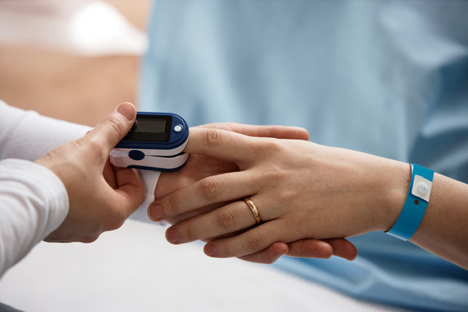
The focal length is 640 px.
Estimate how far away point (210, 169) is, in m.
0.489
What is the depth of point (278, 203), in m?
0.446
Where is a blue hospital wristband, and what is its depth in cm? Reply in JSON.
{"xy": [414, 203], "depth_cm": 44.2}
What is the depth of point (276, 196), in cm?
44.7
